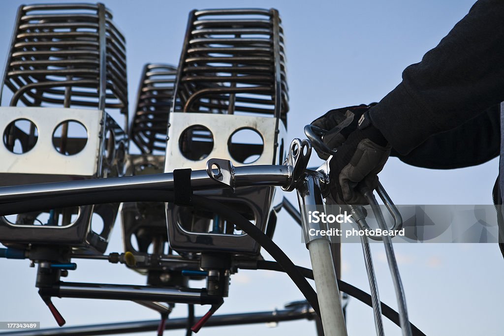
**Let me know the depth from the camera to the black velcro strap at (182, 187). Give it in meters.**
1.417 m

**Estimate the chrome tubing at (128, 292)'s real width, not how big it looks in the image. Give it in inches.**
1.2 in

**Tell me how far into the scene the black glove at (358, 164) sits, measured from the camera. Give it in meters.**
1.412 m

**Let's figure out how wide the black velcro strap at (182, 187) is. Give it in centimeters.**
2.9 cm

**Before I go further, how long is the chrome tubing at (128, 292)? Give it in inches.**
14.2 in

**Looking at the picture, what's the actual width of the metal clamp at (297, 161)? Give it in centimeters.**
3.4 cm

